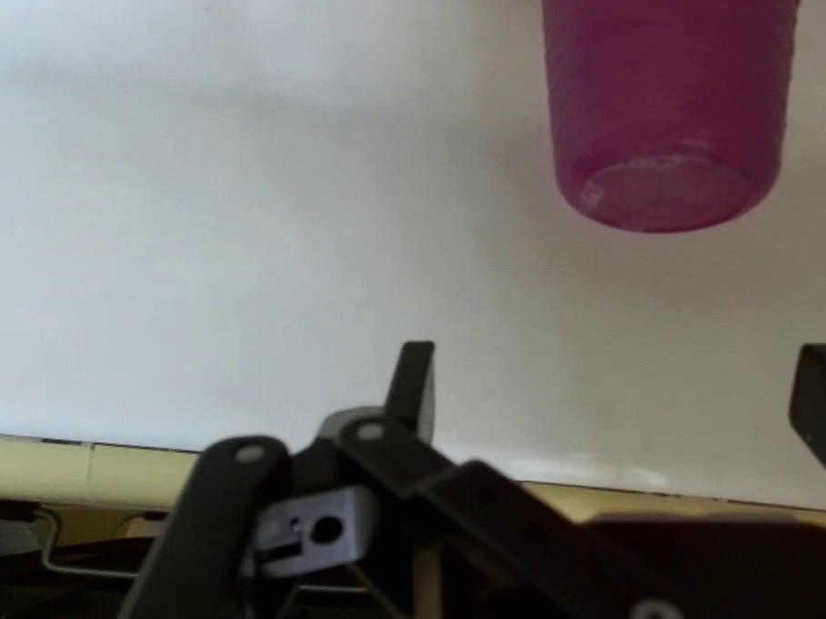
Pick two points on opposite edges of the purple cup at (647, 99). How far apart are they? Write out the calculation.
Physical span ≈ 6.0 cm
Edge pixels: (548, 99), (787, 99)
Span in pixels = 787 - 548 = 239 px
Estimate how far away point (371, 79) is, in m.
0.25
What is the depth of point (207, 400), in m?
0.23
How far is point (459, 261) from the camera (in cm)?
24.8
